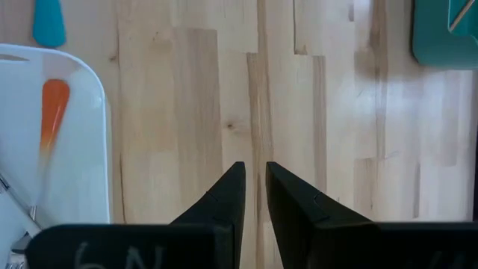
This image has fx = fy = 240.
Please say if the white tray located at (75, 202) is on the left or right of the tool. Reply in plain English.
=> Looks like left.
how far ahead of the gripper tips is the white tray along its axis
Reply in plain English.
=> 0.070 m more.
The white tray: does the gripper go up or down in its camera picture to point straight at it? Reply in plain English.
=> Move down in the image.
